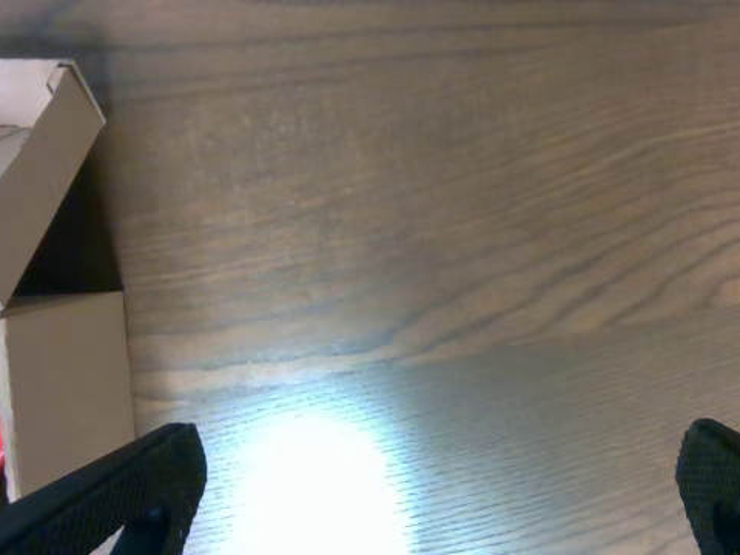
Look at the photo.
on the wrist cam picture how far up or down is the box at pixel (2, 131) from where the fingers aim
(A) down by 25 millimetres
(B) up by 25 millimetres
(B)
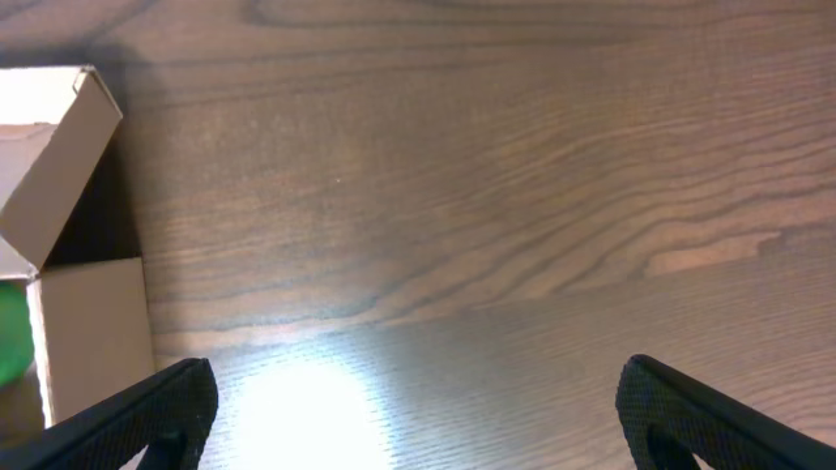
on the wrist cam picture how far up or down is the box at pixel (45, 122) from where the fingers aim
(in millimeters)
Up by 18 millimetres.
